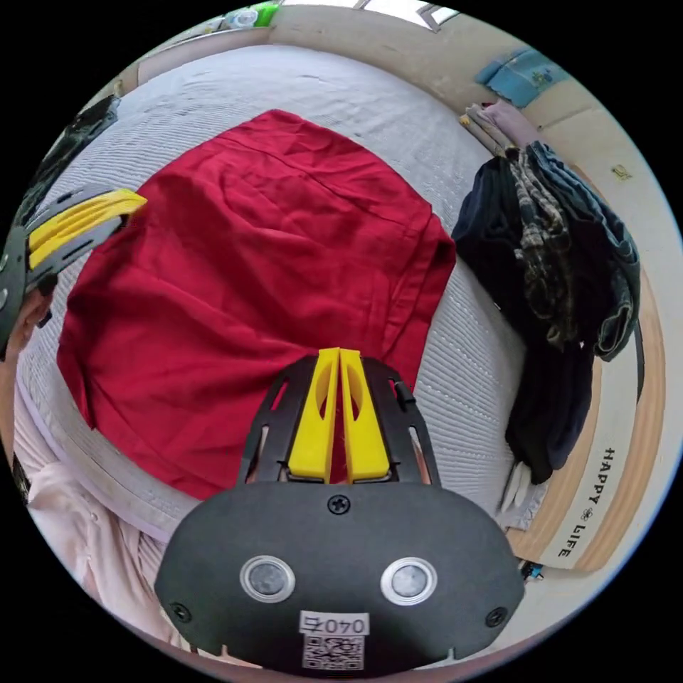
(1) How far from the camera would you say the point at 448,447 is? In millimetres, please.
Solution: 240 mm
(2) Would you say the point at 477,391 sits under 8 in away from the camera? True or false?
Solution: false
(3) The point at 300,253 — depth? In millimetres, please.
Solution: 174 mm
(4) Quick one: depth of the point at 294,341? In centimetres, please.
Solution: 17.5 cm
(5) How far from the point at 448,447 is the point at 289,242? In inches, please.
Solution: 12.6 in
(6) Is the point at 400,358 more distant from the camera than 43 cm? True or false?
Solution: false
